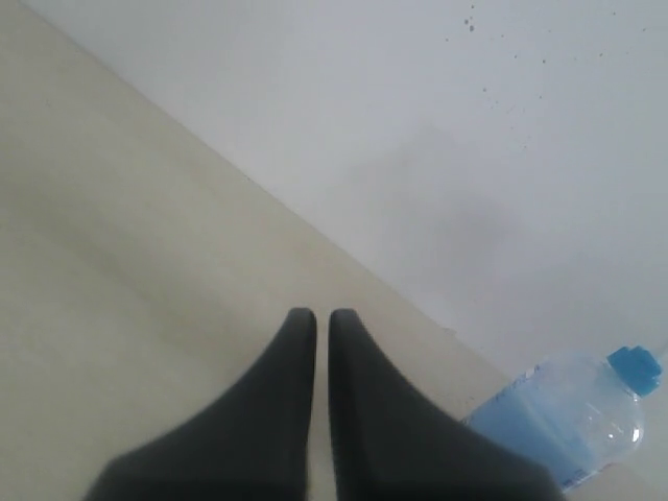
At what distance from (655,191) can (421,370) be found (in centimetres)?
36.4

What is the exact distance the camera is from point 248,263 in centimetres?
55.4

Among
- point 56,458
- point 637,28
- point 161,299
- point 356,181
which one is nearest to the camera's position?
point 56,458

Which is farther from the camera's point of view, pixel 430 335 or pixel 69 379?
pixel 430 335

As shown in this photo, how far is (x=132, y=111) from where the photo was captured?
638 millimetres

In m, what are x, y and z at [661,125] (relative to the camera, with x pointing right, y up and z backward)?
(0.385, 0.119, -0.607)

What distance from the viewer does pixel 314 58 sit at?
0.635m

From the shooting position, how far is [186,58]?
2.166ft

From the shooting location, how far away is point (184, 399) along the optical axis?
1.196 ft

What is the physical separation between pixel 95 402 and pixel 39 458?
4.8 centimetres

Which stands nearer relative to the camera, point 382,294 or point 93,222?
point 93,222

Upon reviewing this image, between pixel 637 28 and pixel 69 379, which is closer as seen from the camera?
pixel 69 379

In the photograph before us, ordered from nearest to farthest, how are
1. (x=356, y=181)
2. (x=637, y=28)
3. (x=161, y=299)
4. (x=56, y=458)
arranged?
(x=56, y=458) < (x=161, y=299) < (x=637, y=28) < (x=356, y=181)

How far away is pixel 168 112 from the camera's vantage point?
69.6 cm

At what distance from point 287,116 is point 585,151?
1.224ft

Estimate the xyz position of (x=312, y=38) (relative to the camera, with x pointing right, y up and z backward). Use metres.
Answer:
(-0.023, 0.229, -0.624)

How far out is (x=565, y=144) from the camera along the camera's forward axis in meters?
0.632

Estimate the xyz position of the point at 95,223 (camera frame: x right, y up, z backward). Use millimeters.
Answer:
(-201, 3, -439)

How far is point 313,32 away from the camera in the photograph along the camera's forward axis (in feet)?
2.040

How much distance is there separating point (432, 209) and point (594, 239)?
213 millimetres

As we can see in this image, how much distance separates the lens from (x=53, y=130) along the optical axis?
500 millimetres

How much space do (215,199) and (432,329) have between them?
1.209 feet

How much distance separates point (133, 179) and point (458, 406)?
1.501 ft
